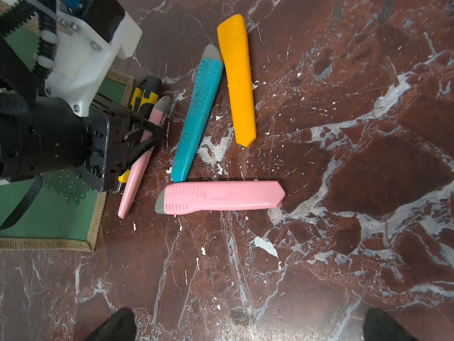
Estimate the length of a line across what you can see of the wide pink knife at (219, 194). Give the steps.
Physical size ≈ 2.9 cm
Opposite edges: (219, 181), (221, 210)
Apparent size = √((221 - 219)² + (210 - 181)²) = 29 px
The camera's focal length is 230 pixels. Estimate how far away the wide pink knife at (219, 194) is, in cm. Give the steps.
Distance from the camera = focal length · physical size / apparent size = 230 · 2.9 / 29 = 23.0 cm
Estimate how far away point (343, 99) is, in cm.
20.9
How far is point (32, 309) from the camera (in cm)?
40.2
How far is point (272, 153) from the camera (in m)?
0.234
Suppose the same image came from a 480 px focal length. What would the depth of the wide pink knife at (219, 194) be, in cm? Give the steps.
Distance from the camera = focal length · physical size / apparent size = 480 · 2.9 / 29 = 48.0 cm
